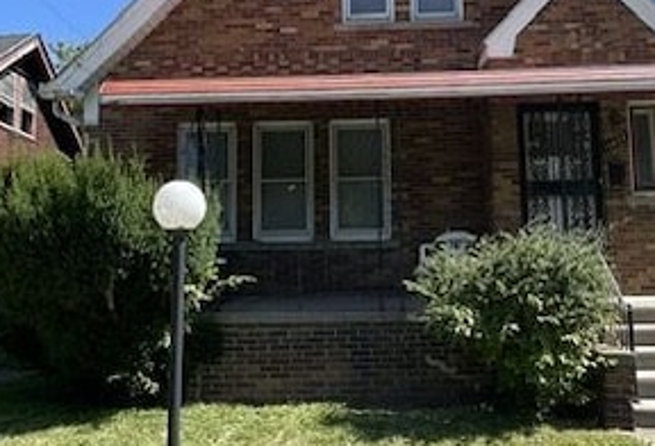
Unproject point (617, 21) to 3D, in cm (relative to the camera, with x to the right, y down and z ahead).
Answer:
(380, -264, 1033)

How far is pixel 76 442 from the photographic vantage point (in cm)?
711

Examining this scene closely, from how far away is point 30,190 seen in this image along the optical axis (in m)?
7.94

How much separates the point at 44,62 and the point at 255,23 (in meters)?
9.94

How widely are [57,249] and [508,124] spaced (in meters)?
5.71

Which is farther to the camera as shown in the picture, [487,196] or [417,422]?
[487,196]

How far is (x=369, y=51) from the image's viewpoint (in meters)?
11.7

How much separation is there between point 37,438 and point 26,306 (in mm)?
1383

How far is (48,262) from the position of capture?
25.8 feet

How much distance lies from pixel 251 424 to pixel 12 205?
3068mm

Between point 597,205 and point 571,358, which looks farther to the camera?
point 597,205

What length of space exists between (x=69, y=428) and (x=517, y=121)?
6384mm

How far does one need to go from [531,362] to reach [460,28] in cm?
606

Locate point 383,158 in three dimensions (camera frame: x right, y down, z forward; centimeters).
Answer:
(80, -93, 1144)

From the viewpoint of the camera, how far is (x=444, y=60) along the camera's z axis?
11.7 meters

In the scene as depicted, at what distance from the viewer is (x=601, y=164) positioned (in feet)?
34.1

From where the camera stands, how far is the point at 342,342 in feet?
28.4

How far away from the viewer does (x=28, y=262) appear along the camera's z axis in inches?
311

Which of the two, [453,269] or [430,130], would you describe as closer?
[453,269]

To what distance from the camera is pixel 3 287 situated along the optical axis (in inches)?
319

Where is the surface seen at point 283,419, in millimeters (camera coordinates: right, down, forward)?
(-399, 1790, 7677)
